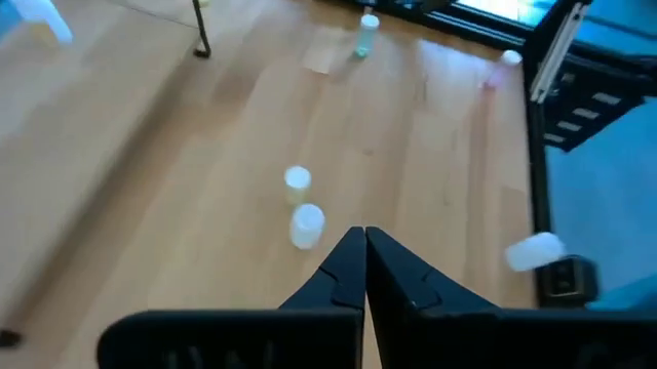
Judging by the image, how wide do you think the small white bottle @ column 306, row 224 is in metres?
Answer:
~0.033 m
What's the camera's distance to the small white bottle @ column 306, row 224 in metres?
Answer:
~0.331 m
